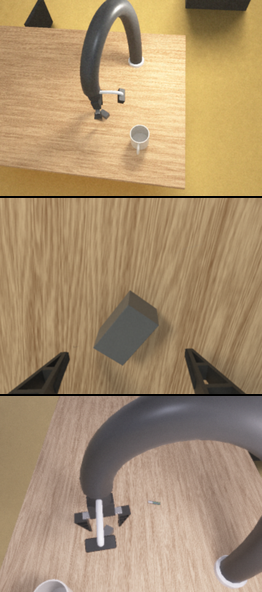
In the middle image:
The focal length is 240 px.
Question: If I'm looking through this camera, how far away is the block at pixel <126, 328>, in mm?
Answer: 173 mm from the camera.

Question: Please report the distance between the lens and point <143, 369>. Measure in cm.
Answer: I'd estimate 22.2 cm.

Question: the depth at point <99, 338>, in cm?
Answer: That's 18.3 cm.

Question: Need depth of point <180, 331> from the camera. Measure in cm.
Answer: 20.6 cm, roughly.

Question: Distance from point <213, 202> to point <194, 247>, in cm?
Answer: 3.2 cm or so.

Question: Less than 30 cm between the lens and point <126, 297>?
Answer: Yes.

